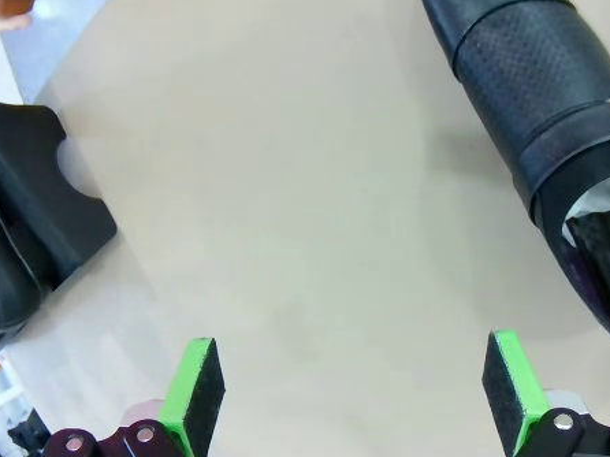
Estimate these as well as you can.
Q1. How far away does the loose shoe at (558,127) sit from the point where this was shot? Use a full sentence.
A1. The loose shoe at (558,127) has a depth from the camera of 21.2 cm.

Q2. dist the loose shoe at (558,127) to the spot at (294,189)? Use a full sentence.
A2. The distance from the loose shoe at (558,127) to the spot at (294,189) is 21.1 cm.

Q3. Which is farther from the spot the photo was taken from, the spot at (103,162) or the spot at (294,189)? Use a full sentence.
A3. Depth comparison of the spot at (103,162) and the spot at (294,189): the farther is the spot at (103,162).

Q4. What's the straight distance from the spot at (144,255) over to the spot at (3,238)? Use a full sentence.
A4. distance from the spot at (144,255) to the spot at (3,238) is roughly 14.3 cm

Q5. Distance, the spot at (71,398) to the spot at (103,162)? Use a full sentence.
A5. distance from the spot at (71,398) to the spot at (103,162) is roughly 39.0 cm

Q6. Which one is more in the foreground, the spot at (3,238) or the spot at (144,255)? Use a full sentence.
A6. Comparing the spot at (3,238) and the spot at (144,255), the smaller distance from the camera belongs to the spot at (3,238).

Q7. The spot at (326,378) from the spot at (11,256), distance? Use a full sentence.
A7. The 3D distance between the spot at (326,378) and the spot at (11,256) comes to 31.0 cm.

